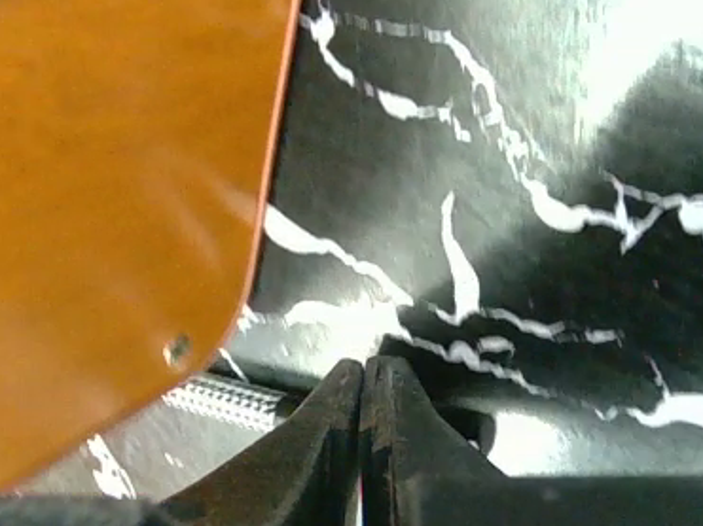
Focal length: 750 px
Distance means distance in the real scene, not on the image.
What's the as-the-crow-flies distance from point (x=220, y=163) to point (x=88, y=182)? 2.9 cm
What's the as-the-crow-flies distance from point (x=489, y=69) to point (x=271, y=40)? 3.9 cm
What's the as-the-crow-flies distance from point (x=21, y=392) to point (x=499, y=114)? 8.9 cm
